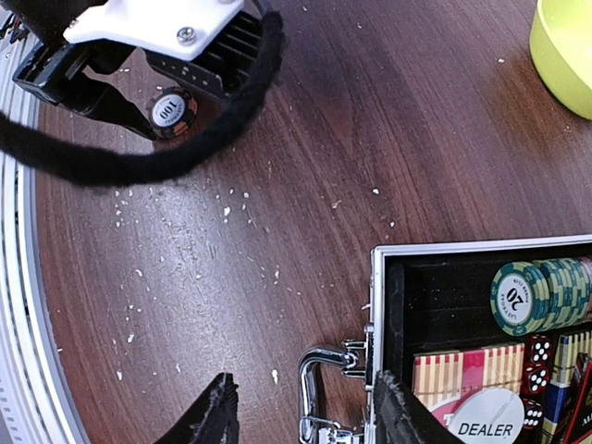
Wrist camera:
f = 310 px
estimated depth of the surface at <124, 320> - 18.8 cm
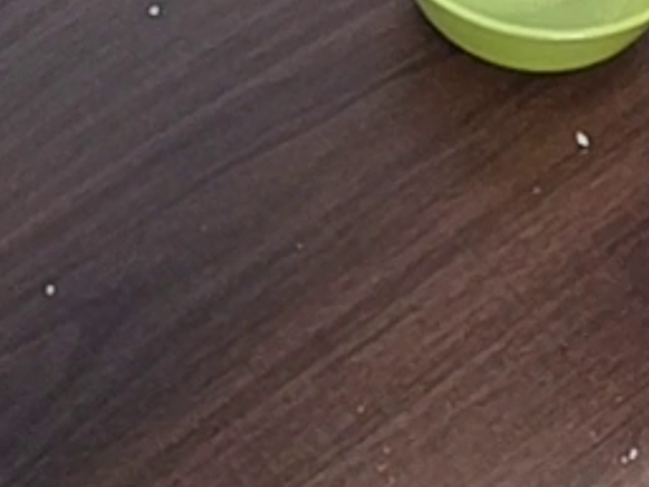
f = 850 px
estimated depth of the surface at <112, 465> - 27.6 cm
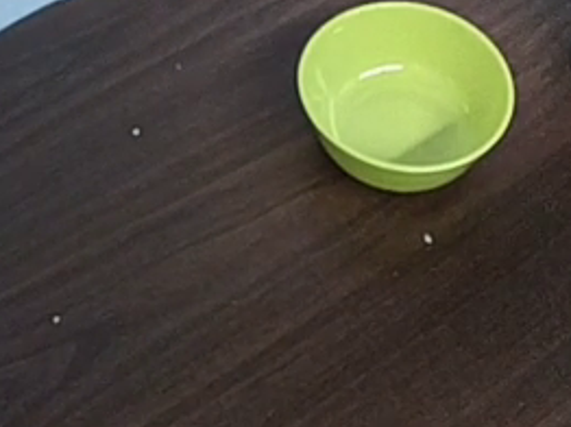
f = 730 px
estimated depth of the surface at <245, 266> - 38.2 cm
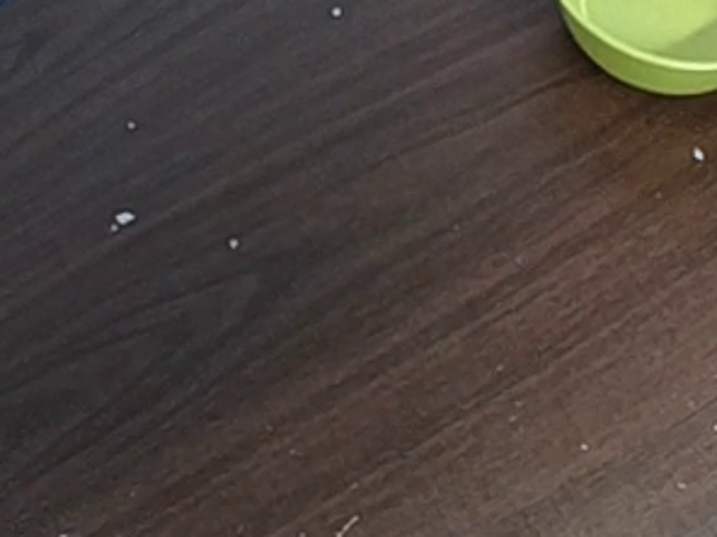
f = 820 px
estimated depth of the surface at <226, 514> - 30.6 cm
